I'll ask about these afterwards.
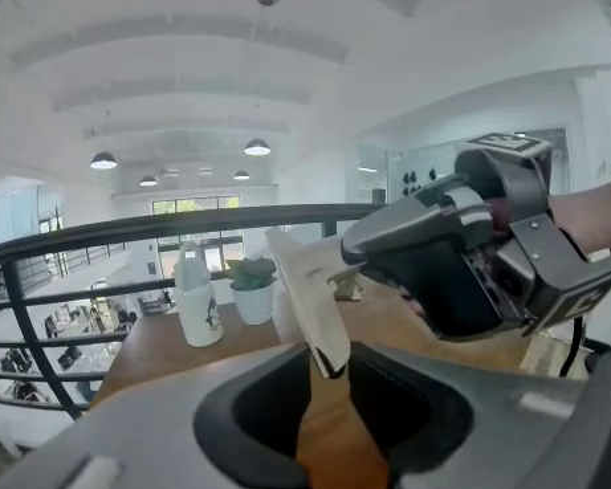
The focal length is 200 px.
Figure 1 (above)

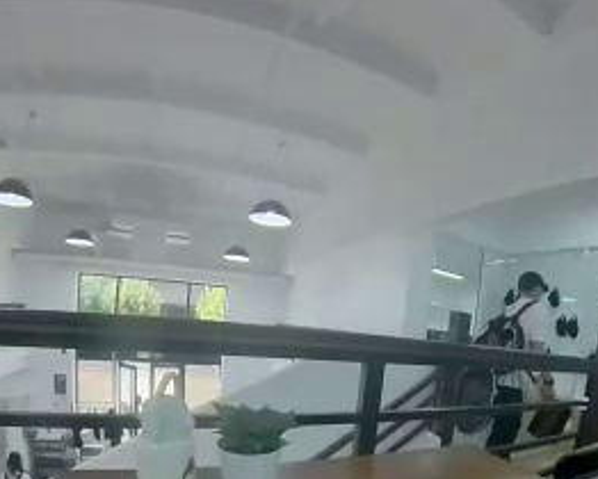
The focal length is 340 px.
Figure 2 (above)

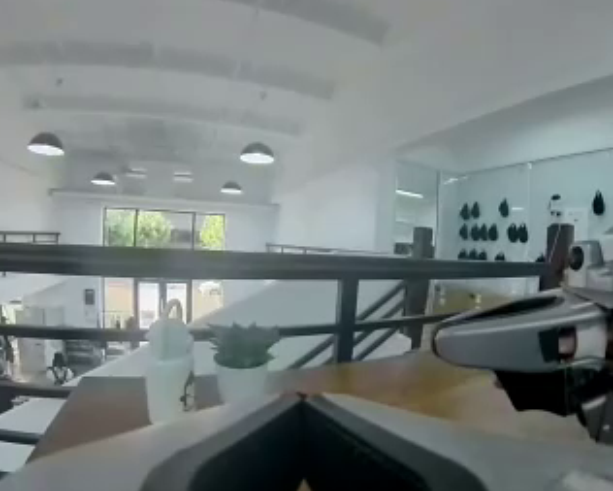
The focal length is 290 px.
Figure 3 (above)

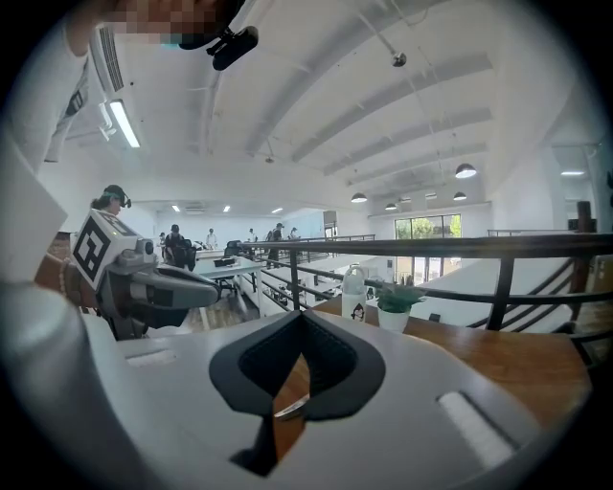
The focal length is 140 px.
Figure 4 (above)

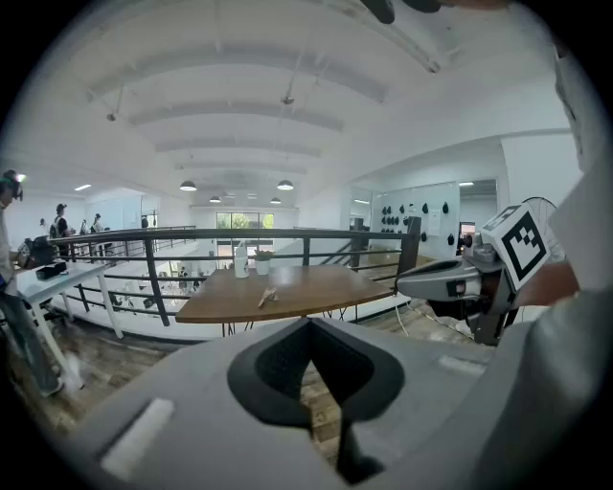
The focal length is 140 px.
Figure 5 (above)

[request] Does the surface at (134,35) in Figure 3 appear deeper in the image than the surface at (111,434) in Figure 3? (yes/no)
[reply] Yes
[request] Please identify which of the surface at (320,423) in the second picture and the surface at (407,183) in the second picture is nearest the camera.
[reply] Should be the surface at (320,423) in the second picture.
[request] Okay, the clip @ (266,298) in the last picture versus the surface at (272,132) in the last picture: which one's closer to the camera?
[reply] It looks like the clip @ (266,298) in the last picture is nearer.
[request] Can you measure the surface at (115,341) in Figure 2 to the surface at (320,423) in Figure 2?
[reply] Best guess: 53 cm.
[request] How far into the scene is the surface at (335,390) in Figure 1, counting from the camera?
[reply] Depth: 26 cm.
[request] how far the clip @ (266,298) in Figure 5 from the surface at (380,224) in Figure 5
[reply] Approximately 486 cm.
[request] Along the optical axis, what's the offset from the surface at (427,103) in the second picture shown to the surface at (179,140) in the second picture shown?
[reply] Depth difference is 108 cm.
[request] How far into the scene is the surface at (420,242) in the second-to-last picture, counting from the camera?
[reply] 51 cm.
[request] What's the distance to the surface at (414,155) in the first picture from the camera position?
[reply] It's about 380 cm away.
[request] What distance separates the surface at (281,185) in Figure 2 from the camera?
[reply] Depth: 554 cm.
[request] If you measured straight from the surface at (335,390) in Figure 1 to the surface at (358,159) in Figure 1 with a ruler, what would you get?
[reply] I get 407 cm.
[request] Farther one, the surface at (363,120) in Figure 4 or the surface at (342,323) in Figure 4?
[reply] The surface at (363,120) in Figure 4 lies farther out.
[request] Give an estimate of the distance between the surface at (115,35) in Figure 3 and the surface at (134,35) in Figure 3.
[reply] It comes to 26 cm.
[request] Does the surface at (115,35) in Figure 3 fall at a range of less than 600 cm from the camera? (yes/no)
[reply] Yes
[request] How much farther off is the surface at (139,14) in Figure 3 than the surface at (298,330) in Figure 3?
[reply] Just about 174 cm.
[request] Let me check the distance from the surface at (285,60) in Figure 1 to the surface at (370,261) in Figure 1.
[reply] My estimate is 404 cm.
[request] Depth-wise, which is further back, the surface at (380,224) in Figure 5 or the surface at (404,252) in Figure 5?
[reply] The surface at (380,224) in Figure 5, by depth.
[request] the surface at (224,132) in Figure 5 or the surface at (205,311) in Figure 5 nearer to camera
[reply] The surface at (205,311) in Figure 5, by the look of it.
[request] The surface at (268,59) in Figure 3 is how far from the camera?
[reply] The depth is 361 cm.
